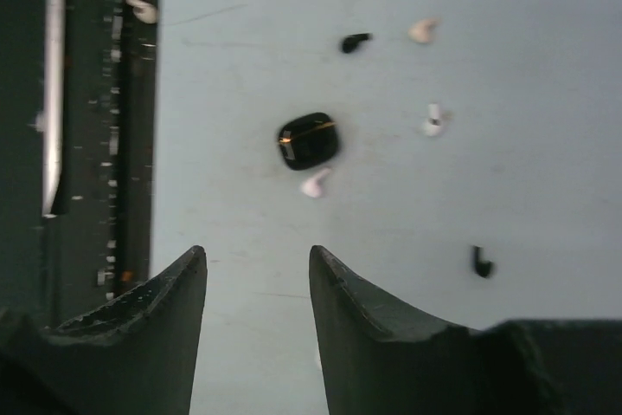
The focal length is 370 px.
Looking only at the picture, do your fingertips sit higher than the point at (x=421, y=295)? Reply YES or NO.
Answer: YES
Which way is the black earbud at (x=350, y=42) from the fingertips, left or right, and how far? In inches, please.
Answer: right: 3.3 in
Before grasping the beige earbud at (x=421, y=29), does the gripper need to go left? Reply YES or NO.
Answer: NO
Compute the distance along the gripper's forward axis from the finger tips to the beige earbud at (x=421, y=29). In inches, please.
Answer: 10.2 in
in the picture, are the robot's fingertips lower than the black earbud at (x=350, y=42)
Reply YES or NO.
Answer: YES
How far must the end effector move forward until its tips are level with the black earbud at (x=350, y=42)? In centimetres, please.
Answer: 24.3 cm
